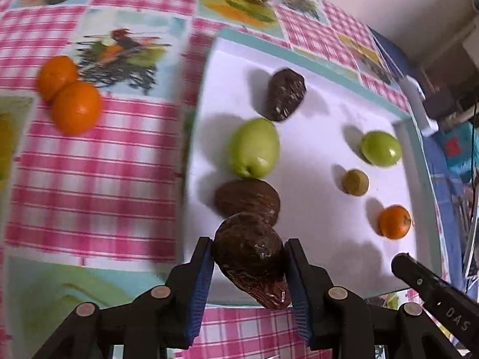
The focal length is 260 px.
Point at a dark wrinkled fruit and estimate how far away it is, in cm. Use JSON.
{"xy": [252, 195], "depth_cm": 16.0}
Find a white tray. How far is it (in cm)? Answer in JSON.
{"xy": [321, 137], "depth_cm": 24.5}
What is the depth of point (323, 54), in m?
0.31
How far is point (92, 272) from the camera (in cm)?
12.9
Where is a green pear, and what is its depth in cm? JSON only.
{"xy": [254, 148], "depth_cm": 16.5}
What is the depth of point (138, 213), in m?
0.16
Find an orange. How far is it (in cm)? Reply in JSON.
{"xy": [76, 105], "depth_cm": 13.3}
